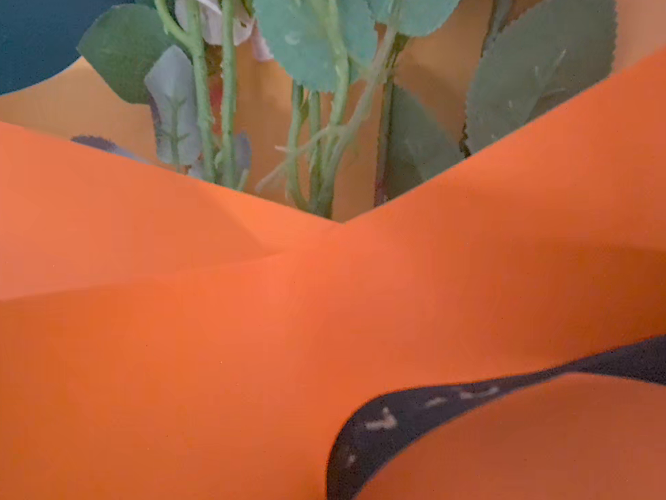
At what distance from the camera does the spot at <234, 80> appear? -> The camera is 177 millimetres from the spot at <234, 80>.
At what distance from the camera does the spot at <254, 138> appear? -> The camera is 185 millimetres from the spot at <254, 138>.
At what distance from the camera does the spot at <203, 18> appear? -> The camera is 171 millimetres from the spot at <203, 18>.
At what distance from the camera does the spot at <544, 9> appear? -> The camera is 164 millimetres from the spot at <544, 9>.
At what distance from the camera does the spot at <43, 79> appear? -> The camera is 205 millimetres from the spot at <43, 79>.
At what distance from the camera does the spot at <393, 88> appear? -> The camera is 174 millimetres from the spot at <393, 88>.
